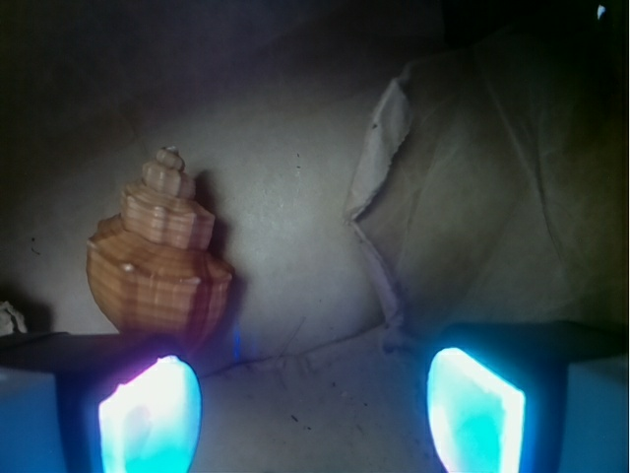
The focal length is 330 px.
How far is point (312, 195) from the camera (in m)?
0.09
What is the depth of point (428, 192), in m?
0.09
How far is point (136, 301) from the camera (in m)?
0.07
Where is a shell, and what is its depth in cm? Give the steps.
Pixel: (154, 278)
Edges: (93, 295), (212, 229)
Span in the image = √((212 - 93)² + (295 - 229)²) = 136 px
Real span ≈ 3.0 cm
Depth = focal length · real span / span in the image = 330 · 3.0 / 136 = 7.3 cm
